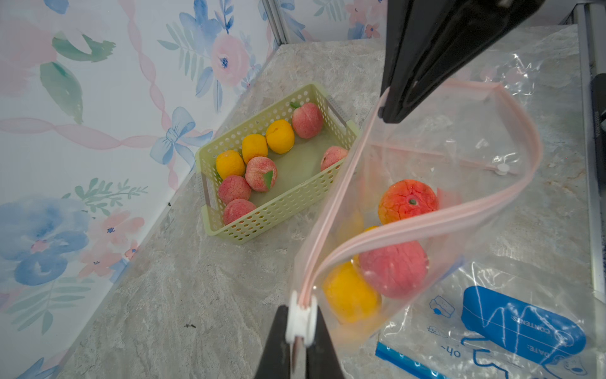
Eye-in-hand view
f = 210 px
Operator: I need to know whether the pale green basket near (297, 162) is too wide for fingers that open to 0.13 meters. Is it?
Robot: yes
Operator: Looking through the camera, how would the pale green basket near (297, 162) have to move, left/right, up/down and forward/back, to end up at the pink peach near (240, 207)? Give it in m.
Robot: 0.100 meters to the left, 0.086 meters down, 0.084 meters back
